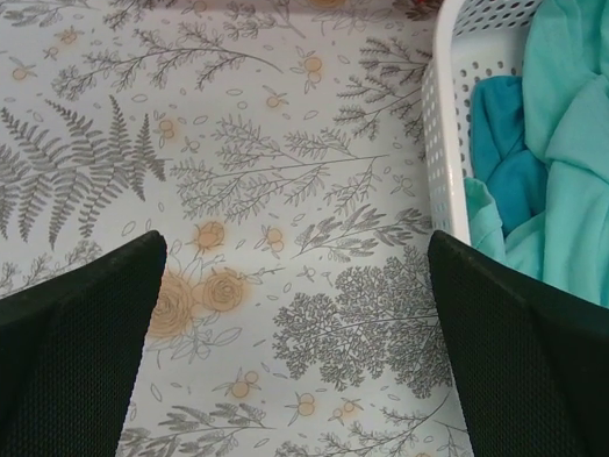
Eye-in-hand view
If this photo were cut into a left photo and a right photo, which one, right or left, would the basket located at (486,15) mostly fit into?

right

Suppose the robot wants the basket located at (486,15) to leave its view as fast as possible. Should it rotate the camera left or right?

left

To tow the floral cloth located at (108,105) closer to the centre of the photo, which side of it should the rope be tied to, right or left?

right

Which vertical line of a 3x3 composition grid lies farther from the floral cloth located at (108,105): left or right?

right

